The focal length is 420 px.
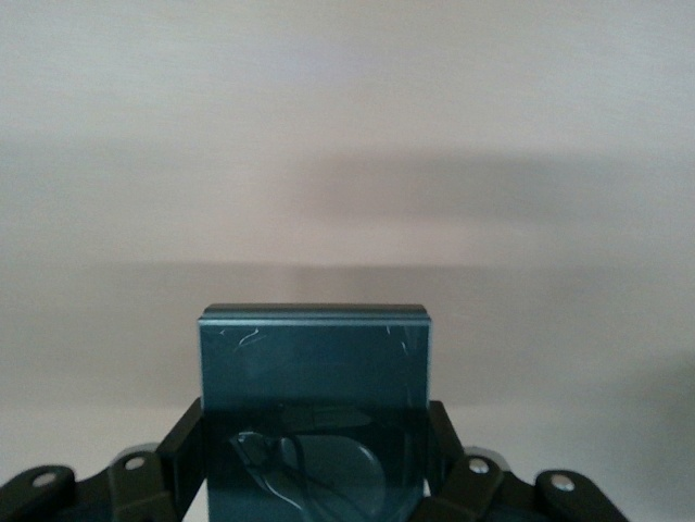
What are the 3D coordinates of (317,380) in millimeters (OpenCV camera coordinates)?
(-11, 39, 138)

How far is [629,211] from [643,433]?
14.7cm

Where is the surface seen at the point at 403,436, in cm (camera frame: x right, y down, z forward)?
(1.8, 5.8, 14.0)

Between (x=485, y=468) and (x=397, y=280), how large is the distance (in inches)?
4.87

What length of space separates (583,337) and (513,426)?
6.9cm

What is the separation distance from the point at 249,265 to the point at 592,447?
0.788 feet

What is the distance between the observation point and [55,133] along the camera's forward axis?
0.632ft

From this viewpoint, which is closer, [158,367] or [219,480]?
[219,480]

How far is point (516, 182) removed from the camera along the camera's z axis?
20.7 centimetres

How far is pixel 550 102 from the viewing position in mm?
196

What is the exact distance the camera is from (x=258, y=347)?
0.136 m

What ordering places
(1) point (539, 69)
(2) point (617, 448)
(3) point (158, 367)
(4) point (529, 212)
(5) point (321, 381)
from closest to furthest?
(5) point (321, 381), (1) point (539, 69), (4) point (529, 212), (3) point (158, 367), (2) point (617, 448)

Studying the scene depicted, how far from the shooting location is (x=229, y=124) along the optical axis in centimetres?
19.4

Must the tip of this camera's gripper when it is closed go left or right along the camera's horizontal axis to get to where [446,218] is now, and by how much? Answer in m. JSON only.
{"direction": "right", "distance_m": 0.060}

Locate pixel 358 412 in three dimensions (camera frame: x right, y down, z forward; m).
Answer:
(0.003, 0.050, 0.140)

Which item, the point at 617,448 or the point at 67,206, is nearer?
the point at 67,206

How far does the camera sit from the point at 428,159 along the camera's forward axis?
0.203m

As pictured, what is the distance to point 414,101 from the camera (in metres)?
0.194

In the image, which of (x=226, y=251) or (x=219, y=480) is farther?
(x=226, y=251)

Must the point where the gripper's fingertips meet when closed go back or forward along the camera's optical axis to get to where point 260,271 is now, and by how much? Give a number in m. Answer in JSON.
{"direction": "forward", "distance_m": 0.054}

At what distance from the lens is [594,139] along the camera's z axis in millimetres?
202

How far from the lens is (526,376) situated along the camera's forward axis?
0.802 ft

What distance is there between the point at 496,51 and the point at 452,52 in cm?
2.0

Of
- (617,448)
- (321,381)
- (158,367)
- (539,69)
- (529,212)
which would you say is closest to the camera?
(321,381)

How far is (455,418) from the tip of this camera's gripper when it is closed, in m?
0.121

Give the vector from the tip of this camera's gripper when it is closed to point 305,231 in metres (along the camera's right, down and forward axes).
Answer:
(-0.012, -0.076, 0.048)

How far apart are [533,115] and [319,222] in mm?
114
